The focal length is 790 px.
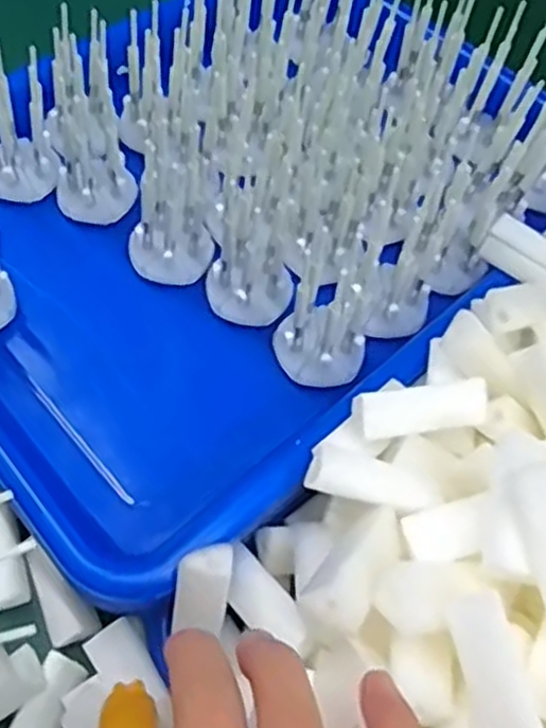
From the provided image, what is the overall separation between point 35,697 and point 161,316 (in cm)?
16.3

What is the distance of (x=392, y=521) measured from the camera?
0.27 m

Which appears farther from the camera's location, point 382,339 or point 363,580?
point 382,339

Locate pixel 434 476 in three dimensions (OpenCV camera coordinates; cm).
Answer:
(5.7, 4.0, 29.3)

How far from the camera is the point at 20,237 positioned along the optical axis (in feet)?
1.22

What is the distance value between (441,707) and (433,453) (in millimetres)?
85

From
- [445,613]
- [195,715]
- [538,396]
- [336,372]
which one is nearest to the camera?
[195,715]

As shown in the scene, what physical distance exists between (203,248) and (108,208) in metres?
0.06

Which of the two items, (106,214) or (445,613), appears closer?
(445,613)

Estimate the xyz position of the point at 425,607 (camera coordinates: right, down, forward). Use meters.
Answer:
(0.046, 0.073, 0.251)

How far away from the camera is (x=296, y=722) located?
20.6cm

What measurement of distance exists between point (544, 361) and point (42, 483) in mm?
194

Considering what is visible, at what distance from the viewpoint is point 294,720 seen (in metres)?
0.21

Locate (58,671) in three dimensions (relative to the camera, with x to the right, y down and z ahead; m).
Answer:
(-0.081, 0.115, 0.298)

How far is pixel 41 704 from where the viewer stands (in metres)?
0.29

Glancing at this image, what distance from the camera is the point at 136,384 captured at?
34.2 centimetres

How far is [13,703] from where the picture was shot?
29.0 cm

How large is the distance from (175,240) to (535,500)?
187 mm

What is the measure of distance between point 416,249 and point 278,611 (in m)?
0.17

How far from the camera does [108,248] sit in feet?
1.22

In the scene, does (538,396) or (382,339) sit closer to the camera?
(538,396)

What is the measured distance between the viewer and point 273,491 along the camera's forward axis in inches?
11.63

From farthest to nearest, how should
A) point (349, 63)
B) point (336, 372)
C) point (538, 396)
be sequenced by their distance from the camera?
1. point (349, 63)
2. point (336, 372)
3. point (538, 396)
